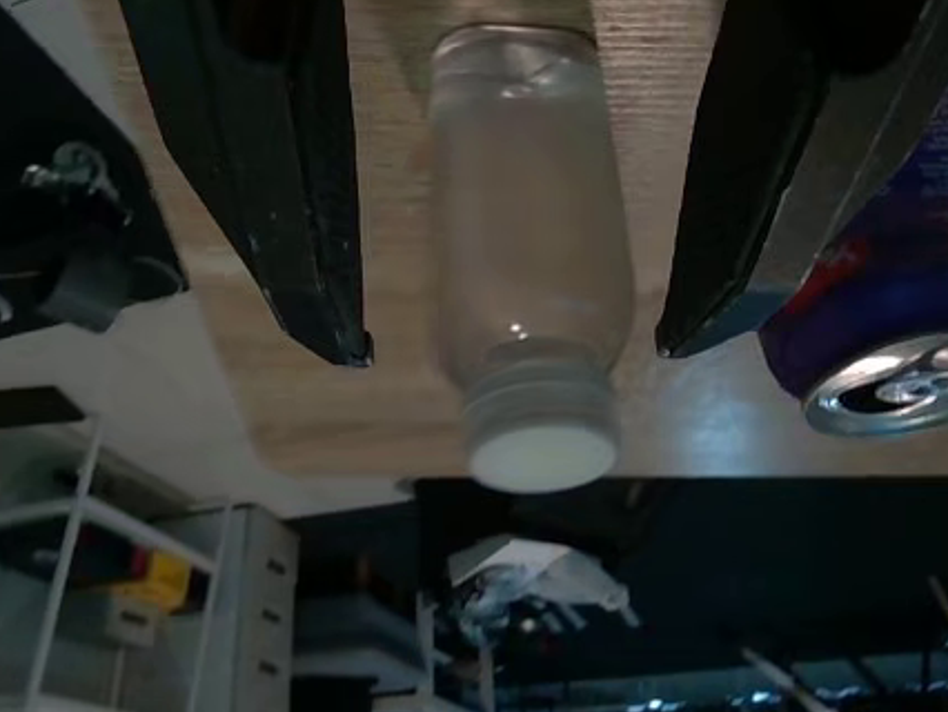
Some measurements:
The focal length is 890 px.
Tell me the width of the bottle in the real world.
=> Best guess: 1.6 in.
